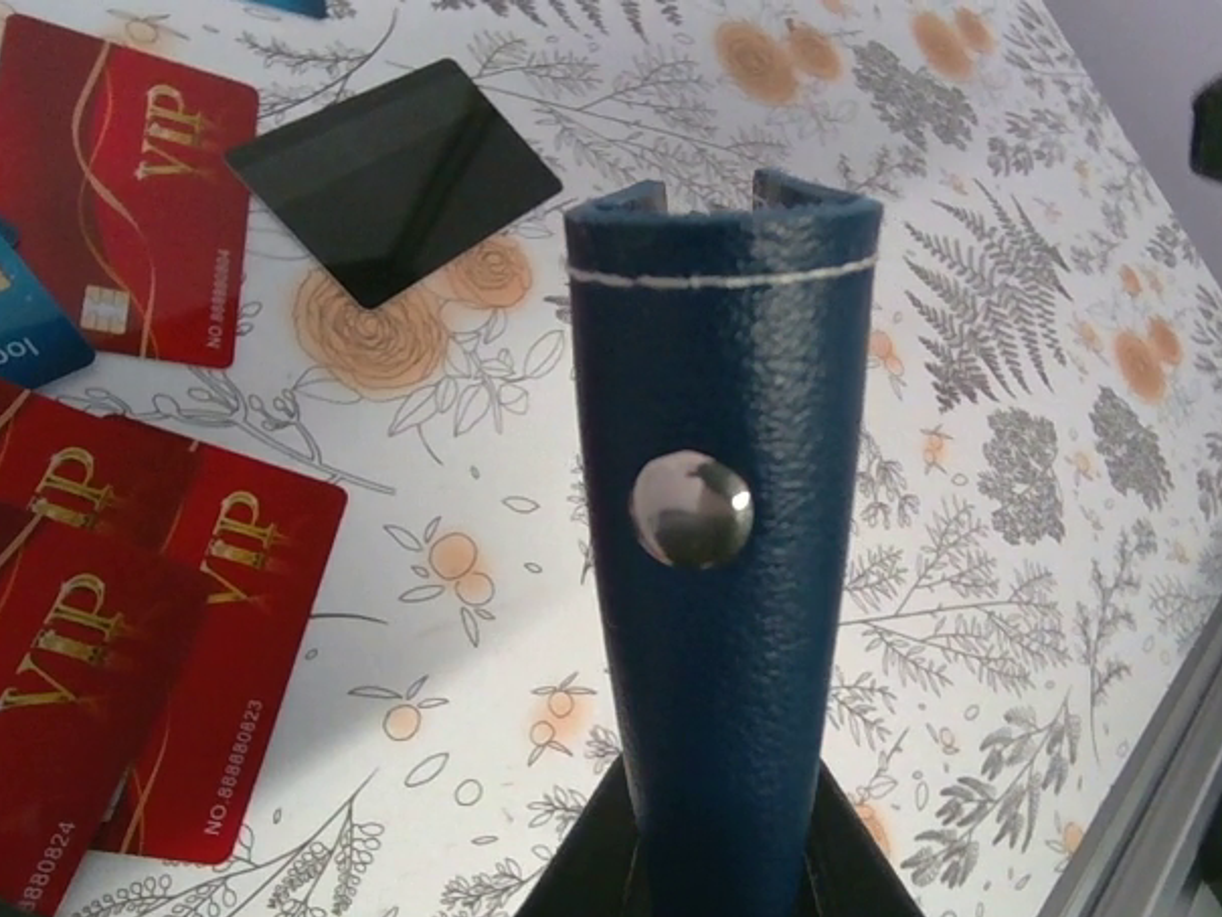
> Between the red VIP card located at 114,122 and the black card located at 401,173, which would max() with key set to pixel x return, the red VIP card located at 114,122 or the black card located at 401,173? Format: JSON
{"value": "the black card"}
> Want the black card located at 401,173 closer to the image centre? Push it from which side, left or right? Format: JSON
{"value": "left"}
